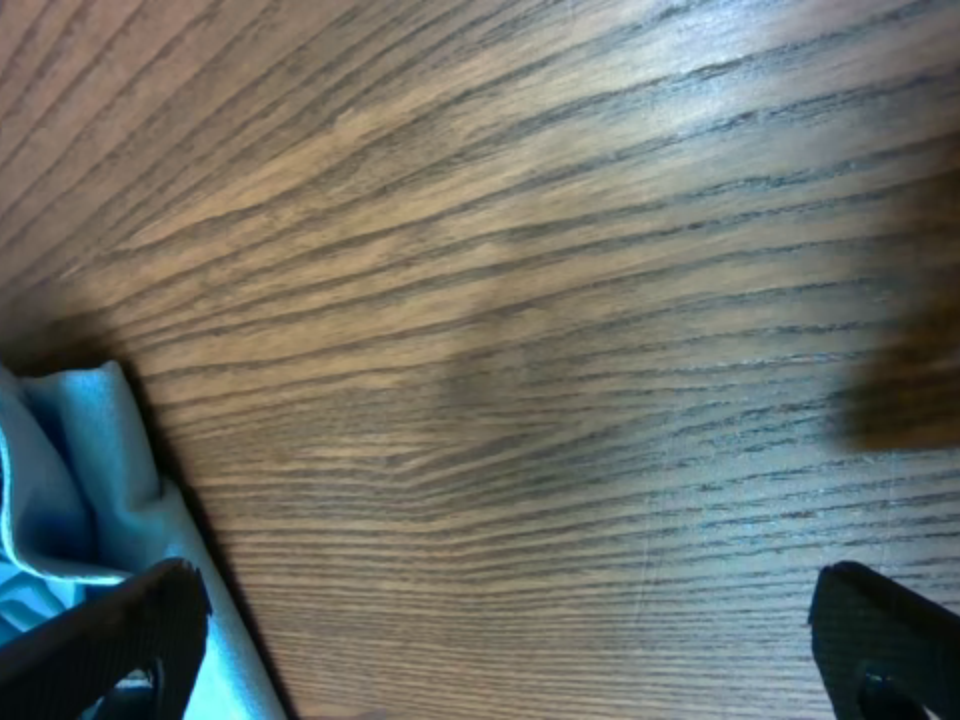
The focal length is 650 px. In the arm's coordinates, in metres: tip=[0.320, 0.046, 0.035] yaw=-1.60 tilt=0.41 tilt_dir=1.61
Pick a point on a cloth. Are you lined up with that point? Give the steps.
Cloth: at (27, 507)
Where the gripper would land: (597, 440)
Offset right in the image ≈ -0.147 m
Offset up in the image ≈ -0.040 m
Image right, in the arm's axes = (cos(yaw), sin(yaw)) = (cos(-1.60), sin(-1.60)) = (-0.029, -1.000)
Image up, in the arm's axes = (-sin(yaw), cos(yaw)) = (1.000, -0.029)
Move = offset right · image right + offset up · image up = -0.147 · (-0.029, -1.000) + (-0.040) · (1.000, -0.029) = (-0.036, 0.148) m
Goal = tip + move = (0.320, 0.046) + (-0.036, 0.148) = (0.284, 0.194) m
Distance to move = √((-0.036)² + 0.148²) = 0.152 m
Lined up (within 0.02 m)? 0.152 ≥ 0.02, so no
